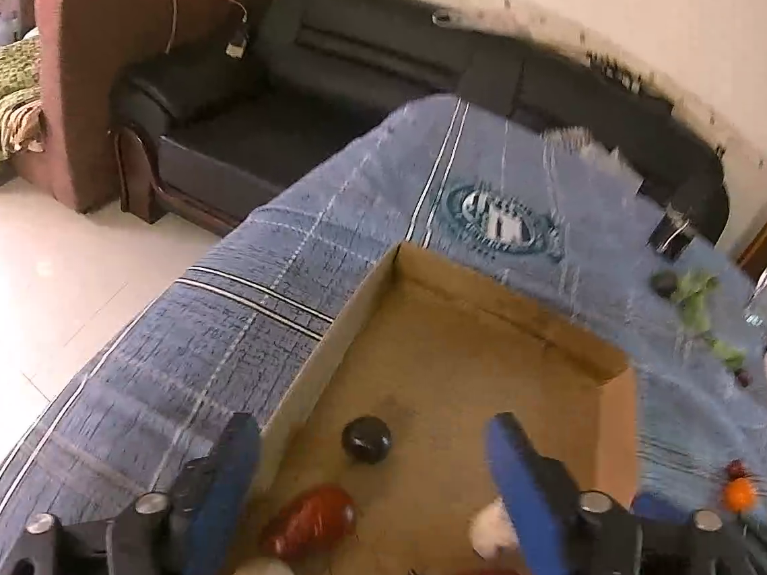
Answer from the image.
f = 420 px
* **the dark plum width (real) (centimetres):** 2.6
